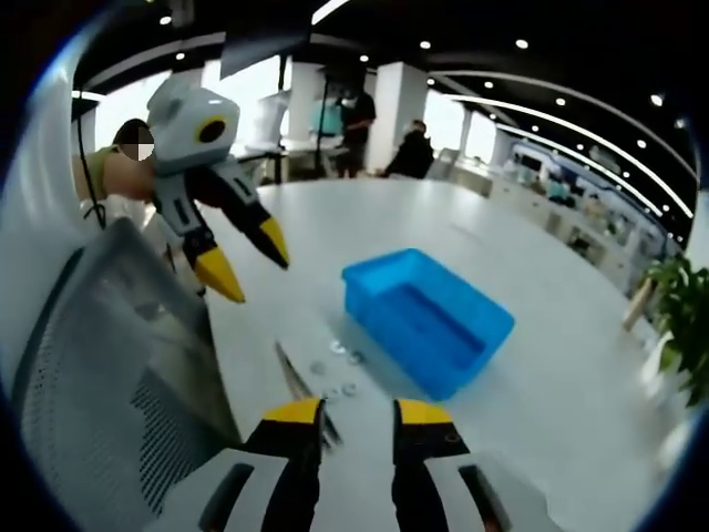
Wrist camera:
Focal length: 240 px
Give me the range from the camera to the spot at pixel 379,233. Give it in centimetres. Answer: The spot at pixel 379,233 sits about 46.6 cm away.
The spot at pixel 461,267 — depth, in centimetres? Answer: Depth: 39.5 cm.
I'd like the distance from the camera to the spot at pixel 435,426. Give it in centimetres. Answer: The camera is 7.0 cm from the spot at pixel 435,426.
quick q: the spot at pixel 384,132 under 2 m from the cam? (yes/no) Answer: No.
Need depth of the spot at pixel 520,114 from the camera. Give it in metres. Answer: It's roughly 3.060 m from the lens.
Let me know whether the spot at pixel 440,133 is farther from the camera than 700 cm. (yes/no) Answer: No.
